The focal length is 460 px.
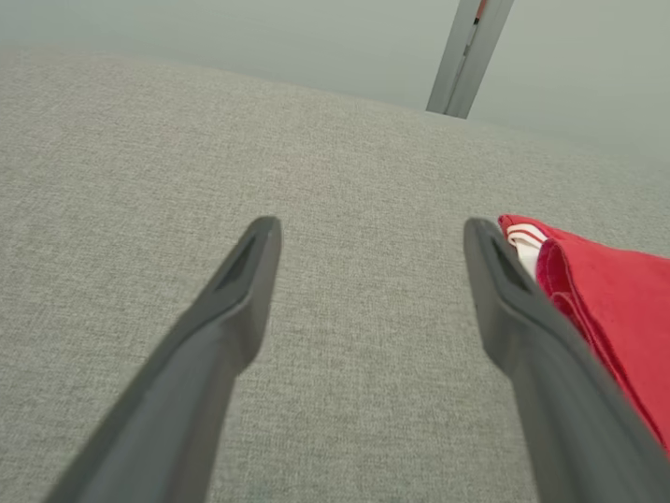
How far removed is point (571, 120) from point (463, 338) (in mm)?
682

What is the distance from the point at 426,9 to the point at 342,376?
0.611 meters

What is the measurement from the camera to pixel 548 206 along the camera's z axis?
12.86 inches

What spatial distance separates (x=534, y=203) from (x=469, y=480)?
212 millimetres

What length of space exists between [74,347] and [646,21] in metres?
0.831

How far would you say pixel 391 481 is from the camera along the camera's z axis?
17.7cm

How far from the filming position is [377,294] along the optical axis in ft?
0.775

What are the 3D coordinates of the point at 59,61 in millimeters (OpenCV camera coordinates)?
(-238, -165, 385)

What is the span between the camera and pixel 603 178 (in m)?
0.384

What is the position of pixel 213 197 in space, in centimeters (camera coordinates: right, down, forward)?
(-7.0, -3.2, 26.8)

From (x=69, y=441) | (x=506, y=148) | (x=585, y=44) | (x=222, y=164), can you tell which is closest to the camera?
(x=69, y=441)

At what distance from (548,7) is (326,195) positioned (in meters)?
0.574

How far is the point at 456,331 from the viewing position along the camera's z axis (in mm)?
228

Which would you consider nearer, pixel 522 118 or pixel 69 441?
pixel 69 441

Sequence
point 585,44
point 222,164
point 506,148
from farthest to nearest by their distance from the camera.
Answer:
1. point 585,44
2. point 506,148
3. point 222,164

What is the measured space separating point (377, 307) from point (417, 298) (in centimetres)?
2.4

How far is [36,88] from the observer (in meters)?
0.337

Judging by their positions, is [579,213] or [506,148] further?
[506,148]

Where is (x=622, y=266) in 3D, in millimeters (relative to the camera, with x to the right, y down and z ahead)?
(143, 8, 217)

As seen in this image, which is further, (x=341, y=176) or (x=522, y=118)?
(x=522, y=118)

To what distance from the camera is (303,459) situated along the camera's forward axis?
178mm

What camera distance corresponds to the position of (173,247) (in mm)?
236

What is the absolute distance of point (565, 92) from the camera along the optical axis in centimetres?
71.3
